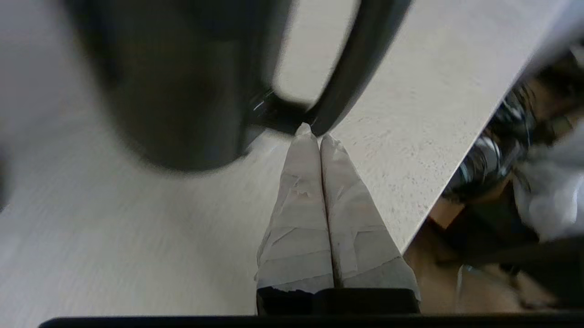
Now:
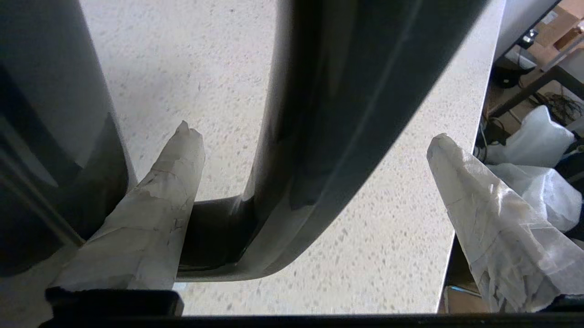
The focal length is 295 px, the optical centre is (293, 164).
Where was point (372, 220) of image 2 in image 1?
[407, 129]
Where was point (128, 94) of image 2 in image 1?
hidden
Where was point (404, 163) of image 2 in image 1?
[436, 102]
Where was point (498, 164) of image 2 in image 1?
[538, 162]
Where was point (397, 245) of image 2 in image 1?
[421, 147]
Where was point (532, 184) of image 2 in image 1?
[566, 185]
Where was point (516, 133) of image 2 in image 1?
[564, 137]
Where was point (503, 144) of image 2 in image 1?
[548, 145]
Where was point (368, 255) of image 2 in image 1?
[401, 147]
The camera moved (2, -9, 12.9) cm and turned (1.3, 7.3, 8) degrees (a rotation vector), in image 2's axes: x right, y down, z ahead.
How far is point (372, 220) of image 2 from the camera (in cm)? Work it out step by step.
Same point in image 1: (407, 129)
Lens distortion: small
Corrected for the turn = (407, 129) rotated by (-1.3, -7.3, -8) degrees = (360, 125)
Parallax in y = 125 - 220 = -95 px
Pixels from centre = 125 - 164 = -39 px
Depth = (focal length * move down - pixels from centre * move ahead) / parallax = (295 * (-9) - (-39) * 12.9) / (-95) = (-2655 - (-503.1)) / (-95) = -2151.9 / (-95) = 22.7 cm
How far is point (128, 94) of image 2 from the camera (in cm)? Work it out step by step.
Same point in image 1: hidden, so can't triangulate
Estimated depth ~ 19.6 cm
